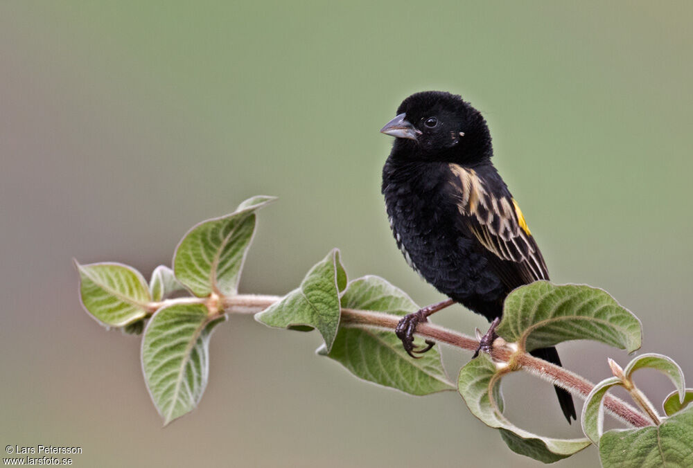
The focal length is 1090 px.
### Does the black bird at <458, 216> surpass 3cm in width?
yes

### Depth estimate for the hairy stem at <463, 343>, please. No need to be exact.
approximately 38cm

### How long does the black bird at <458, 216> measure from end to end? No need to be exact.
approximately 16cm

